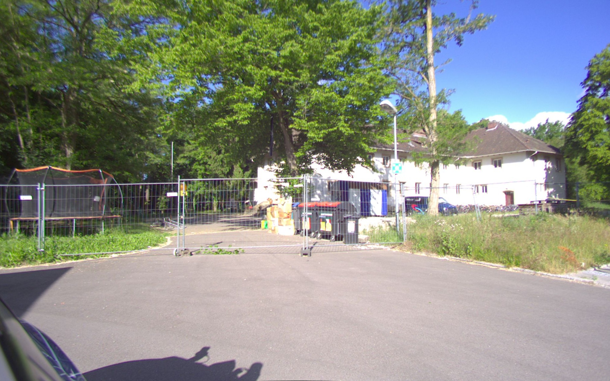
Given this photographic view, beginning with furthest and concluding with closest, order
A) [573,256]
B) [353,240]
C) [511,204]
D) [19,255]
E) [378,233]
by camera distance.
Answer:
1. [511,204]
2. [378,233]
3. [353,240]
4. [19,255]
5. [573,256]

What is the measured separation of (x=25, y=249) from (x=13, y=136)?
2067 cm

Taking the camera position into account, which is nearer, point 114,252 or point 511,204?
point 114,252

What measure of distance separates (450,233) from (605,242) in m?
3.51

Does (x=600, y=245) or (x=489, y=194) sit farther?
(x=489, y=194)

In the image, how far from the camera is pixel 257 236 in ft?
44.0

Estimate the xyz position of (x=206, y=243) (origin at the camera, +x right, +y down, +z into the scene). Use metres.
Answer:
(-3.33, 1.86, 11.24)

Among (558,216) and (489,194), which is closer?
(558,216)

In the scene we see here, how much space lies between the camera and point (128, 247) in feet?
32.8

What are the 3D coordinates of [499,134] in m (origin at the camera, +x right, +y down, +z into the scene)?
(27.74, -7.40, 44.05)

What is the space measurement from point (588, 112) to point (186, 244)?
4284cm

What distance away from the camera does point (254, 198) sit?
152 feet

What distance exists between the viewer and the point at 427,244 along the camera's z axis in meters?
9.12

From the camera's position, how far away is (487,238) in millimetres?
8189

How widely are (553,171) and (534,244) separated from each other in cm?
4454

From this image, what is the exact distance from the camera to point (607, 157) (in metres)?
32.1

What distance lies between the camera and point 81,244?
9584 mm

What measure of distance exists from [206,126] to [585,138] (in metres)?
39.7

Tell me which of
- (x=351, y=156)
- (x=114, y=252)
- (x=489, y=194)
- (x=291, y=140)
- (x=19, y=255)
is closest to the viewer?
(x=19, y=255)

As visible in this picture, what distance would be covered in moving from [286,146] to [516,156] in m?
34.1

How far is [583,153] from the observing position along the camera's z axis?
37.0m

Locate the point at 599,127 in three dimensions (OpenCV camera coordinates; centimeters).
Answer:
(3121, -630, 3308)

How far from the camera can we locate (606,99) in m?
32.9
